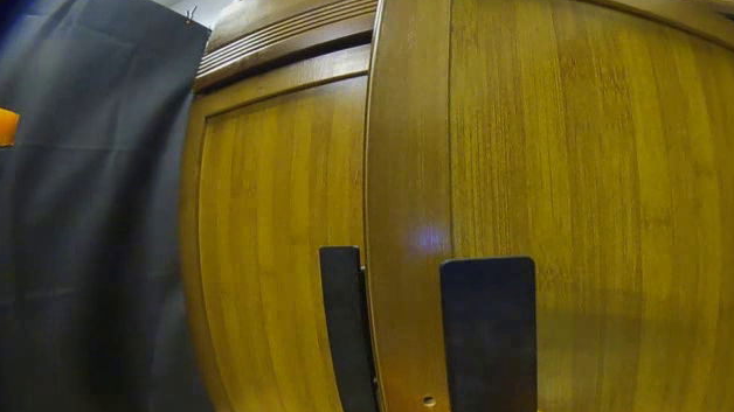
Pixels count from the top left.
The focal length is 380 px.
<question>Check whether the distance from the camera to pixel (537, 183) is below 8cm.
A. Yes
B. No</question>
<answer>B</answer>
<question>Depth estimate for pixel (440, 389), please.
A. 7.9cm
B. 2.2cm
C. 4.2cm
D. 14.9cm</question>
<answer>D</answer>
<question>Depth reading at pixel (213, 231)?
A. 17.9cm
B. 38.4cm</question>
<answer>B</answer>
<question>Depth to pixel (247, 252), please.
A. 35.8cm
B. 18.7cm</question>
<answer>A</answer>
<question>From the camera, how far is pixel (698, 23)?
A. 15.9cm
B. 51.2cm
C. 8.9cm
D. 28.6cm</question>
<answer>A</answer>
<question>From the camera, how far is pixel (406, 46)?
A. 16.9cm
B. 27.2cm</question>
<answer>A</answer>
